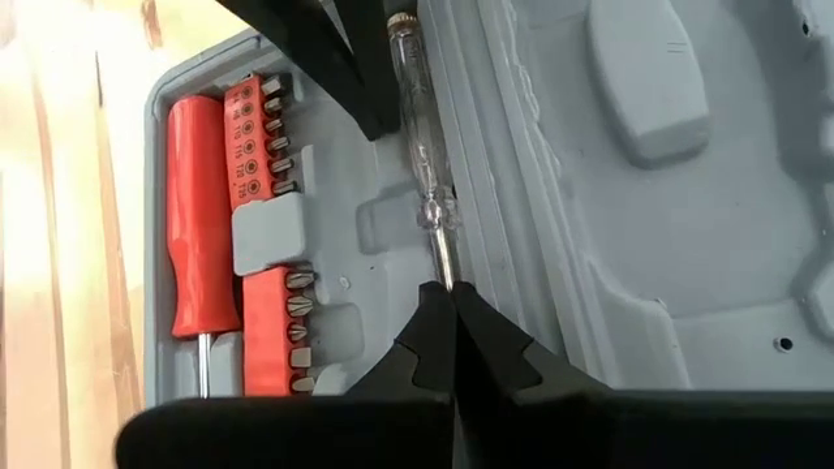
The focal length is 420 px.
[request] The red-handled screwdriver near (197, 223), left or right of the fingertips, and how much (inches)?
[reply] left 3.4 inches
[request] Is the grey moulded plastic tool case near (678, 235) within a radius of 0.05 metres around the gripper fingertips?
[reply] no
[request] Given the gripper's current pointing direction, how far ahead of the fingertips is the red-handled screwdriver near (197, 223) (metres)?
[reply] 0.046 metres
